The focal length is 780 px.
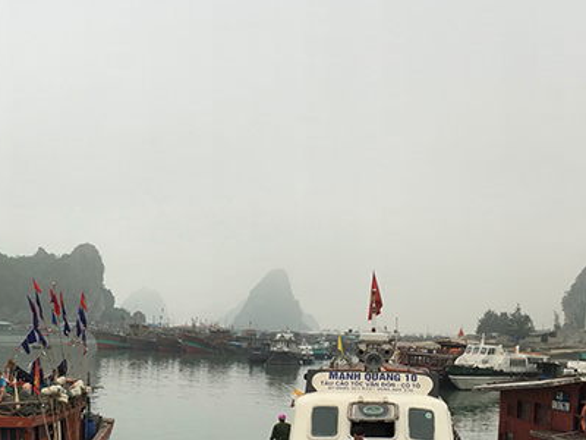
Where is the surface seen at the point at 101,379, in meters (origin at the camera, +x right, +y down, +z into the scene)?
(-13.99, 11.67, 55.74)

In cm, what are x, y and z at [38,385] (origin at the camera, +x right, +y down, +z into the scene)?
(-632, 411, 1887)

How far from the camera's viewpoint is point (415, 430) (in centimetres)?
1364

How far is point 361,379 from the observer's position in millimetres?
14715

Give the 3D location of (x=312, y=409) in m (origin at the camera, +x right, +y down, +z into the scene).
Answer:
(0.34, 3.42, 13.76)

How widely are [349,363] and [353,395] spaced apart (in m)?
8.73

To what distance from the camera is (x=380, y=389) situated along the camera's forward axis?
569 inches

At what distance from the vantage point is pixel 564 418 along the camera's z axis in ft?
48.7

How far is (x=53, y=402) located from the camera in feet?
58.0

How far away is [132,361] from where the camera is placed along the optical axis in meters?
75.8

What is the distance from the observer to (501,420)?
1720 cm

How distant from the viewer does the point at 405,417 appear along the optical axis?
45.0 ft

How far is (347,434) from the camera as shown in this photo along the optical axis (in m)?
13.5
